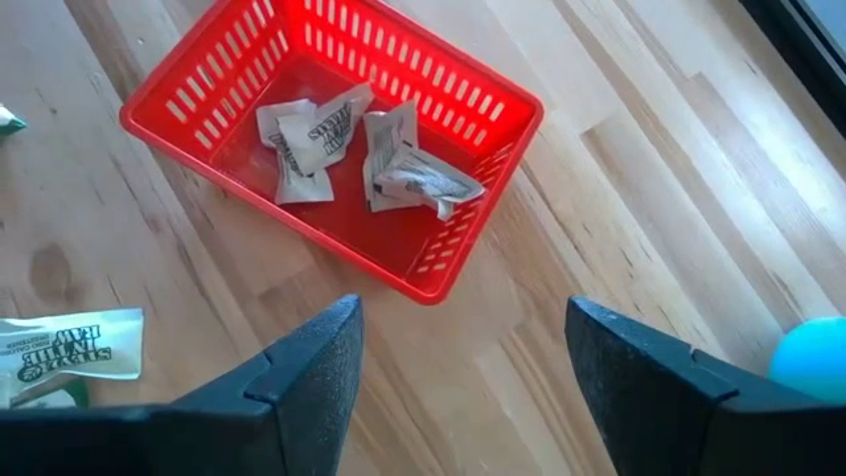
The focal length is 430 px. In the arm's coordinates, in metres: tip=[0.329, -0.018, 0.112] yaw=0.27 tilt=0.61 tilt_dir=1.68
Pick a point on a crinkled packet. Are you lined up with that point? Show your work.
Crinkled packet: pixel (418, 177)
Spot straight below the gripper: (422, 328)
Gap right in the picture: about -0.006 m
Gap up in the picture: about 0.073 m
Picture right, in the arm's axes = (cos(yaw), sin(yaw)) = (cos(0.27), sin(0.27)) = (0.964, 0.267)
Picture up, in the arm's axes = (-sin(yaw), cos(yaw)) = (-0.267, 0.964)
Move = gap right * picture right + gap up * picture up = -0.006 * (0.964, 0.267) + 0.073 * (-0.267, 0.964) = (-0.025, 0.069) m
New position = tip + move = (0.329, -0.018) + (-0.025, 0.069) = (0.304, 0.051) m
Distance to move = sqrt((-0.025)^2 + 0.069^2) = 0.073 m
Lined up (within 0.02 m)? 0.073 >= 0.02, so no
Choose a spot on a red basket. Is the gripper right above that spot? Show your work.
Red basket: pixel (269, 52)
Spot straight below the gripper: (422, 328)
Gap right in the picture: about -0.087 m
Gap up in the picture: about 0.143 m
Picture right, in the arm's axes = (cos(yaw), sin(yaw)) = (cos(0.27), sin(0.27)) = (0.964, 0.267)
Picture up, in the arm's axes = (-sin(yaw), cos(yaw)) = (-0.267, 0.964)
Move = gap right * picture right + gap up * picture up = -0.087 * (0.964, 0.267) + 0.143 * (-0.267, 0.964) = (-0.122, 0.115) m
New position = tip + move = (0.329, -0.018) + (-0.122, 0.115) = (0.207, 0.097) m
Distance to move = sqrt((-0.122)^2 + 0.115^2) = 0.168 m
Lined up (within 0.02 m)? 0.168 >= 0.02, so no
